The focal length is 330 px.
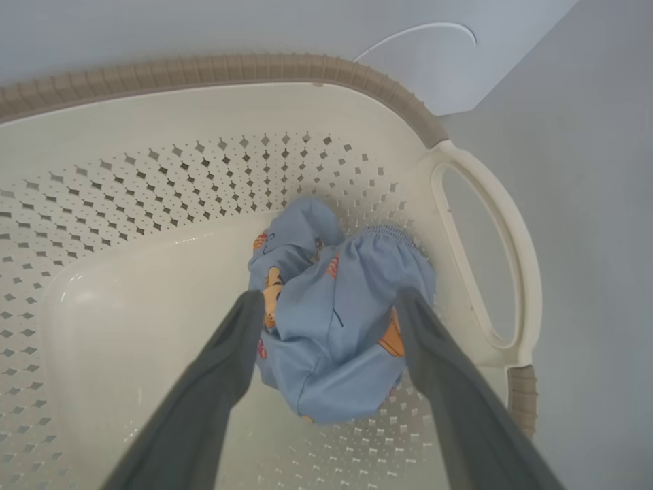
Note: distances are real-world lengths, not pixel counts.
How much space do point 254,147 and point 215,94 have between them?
4.0 centimetres

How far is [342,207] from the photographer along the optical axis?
9.33 inches

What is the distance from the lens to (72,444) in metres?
0.226

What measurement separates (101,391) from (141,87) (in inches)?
8.77

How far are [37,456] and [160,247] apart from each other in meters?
0.145

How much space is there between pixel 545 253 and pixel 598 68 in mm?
263

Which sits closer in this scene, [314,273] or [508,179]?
[314,273]

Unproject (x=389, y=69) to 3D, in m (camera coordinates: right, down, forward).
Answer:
(0.038, -0.105, 0.196)

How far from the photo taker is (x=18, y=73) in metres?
0.123

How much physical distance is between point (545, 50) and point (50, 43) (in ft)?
1.541

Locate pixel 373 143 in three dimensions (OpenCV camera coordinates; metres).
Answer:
(0.026, -0.056, 0.184)

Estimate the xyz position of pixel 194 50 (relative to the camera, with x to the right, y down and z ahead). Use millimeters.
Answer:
(-55, -82, 140)

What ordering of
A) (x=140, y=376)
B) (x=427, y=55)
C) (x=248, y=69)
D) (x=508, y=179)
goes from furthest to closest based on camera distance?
(x=508, y=179)
(x=140, y=376)
(x=427, y=55)
(x=248, y=69)

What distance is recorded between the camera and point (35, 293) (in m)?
0.220

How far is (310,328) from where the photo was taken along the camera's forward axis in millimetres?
189

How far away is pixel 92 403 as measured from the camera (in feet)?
0.813

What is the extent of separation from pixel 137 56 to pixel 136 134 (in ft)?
0.145

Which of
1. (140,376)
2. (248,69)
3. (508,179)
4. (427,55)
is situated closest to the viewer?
(248,69)

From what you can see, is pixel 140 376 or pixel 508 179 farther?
pixel 508 179

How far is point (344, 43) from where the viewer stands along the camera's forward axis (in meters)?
0.163

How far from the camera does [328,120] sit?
181 millimetres

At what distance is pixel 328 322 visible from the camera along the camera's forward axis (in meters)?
0.189

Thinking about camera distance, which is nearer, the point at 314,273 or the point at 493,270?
the point at 314,273
